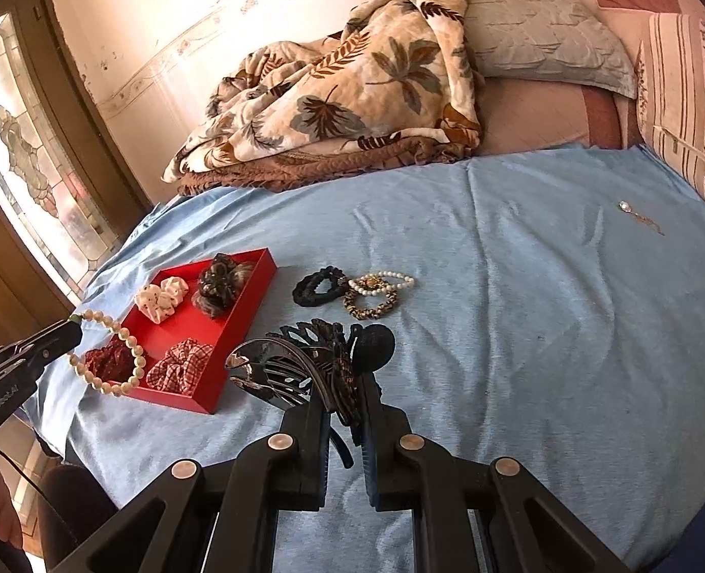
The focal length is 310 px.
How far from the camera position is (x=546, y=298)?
0.27 meters

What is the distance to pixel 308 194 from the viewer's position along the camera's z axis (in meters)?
0.60

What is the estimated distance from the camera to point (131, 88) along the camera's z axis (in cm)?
85.4

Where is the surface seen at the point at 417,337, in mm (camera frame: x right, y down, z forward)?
(61, 47, 284)

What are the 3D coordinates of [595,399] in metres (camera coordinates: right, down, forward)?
(0.192, 0.085, 0.176)

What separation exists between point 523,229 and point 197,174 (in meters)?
0.85

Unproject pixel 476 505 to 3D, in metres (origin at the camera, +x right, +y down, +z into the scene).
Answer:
(0.033, 0.056, 0.061)

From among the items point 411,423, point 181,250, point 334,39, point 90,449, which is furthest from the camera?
point 334,39

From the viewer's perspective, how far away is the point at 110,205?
99.8cm

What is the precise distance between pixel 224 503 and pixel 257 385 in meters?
0.09

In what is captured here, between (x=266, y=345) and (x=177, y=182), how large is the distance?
135.2 centimetres

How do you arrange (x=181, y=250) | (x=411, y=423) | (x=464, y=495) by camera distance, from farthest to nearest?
(x=181, y=250) → (x=411, y=423) → (x=464, y=495)

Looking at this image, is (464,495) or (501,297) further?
(501,297)

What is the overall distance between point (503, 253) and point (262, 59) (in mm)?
843

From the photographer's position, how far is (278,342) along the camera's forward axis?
0.440 ft

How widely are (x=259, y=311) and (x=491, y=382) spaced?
0.28 metres

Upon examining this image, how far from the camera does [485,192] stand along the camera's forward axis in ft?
1.41

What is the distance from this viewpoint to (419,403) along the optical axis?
0.760ft

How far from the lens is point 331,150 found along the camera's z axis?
591 mm

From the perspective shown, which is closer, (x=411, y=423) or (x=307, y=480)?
(x=307, y=480)

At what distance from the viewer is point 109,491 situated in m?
0.21

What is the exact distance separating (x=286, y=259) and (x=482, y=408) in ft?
1.09
